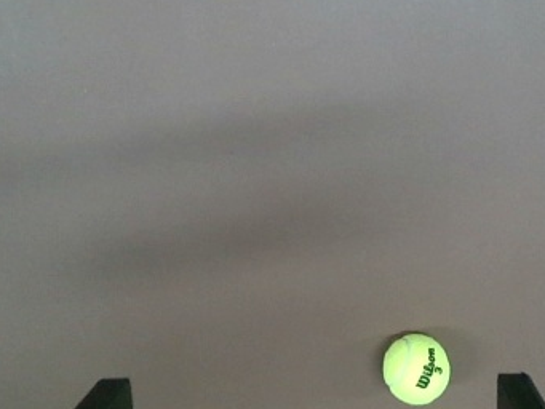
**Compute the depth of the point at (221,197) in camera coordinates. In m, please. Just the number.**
0.65

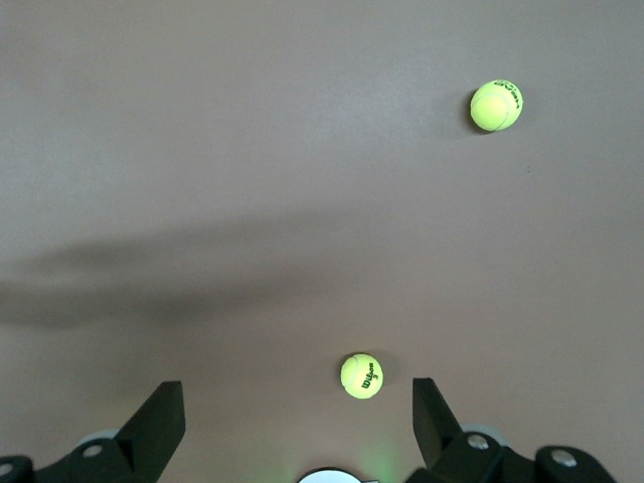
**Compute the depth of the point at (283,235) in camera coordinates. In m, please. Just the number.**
0.62

